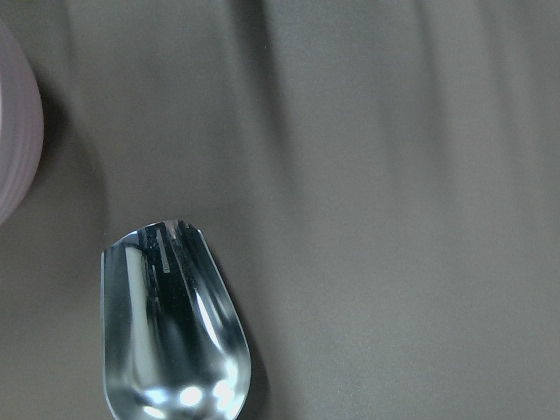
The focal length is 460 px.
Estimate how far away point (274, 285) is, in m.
0.328
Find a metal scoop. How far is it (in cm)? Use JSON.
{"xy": [176, 350], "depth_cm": 30.7}
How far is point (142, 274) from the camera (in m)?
0.311
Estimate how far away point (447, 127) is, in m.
0.316
